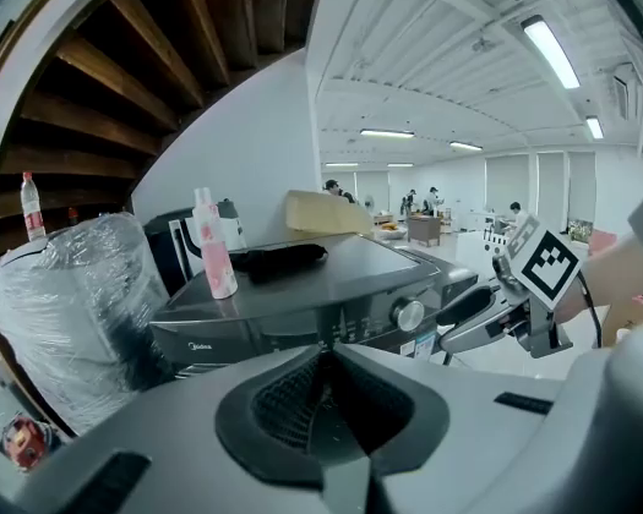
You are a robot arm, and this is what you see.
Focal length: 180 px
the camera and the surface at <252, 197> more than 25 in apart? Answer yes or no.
Yes.
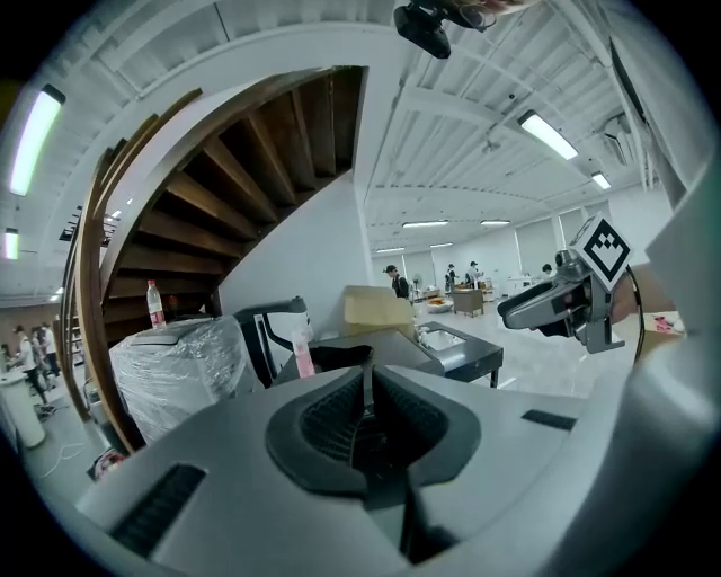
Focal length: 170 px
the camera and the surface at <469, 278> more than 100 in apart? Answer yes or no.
Yes.
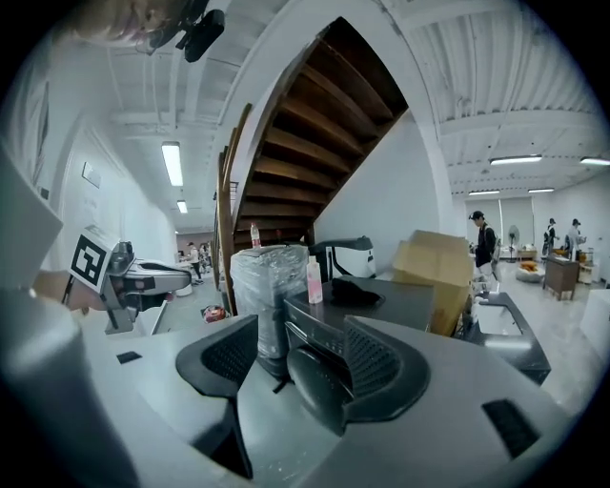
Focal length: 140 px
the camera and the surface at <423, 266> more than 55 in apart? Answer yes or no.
No.
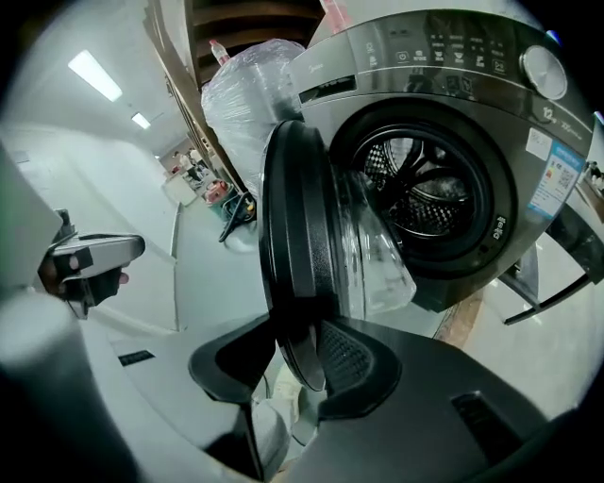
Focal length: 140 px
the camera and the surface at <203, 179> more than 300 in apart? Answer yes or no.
No.
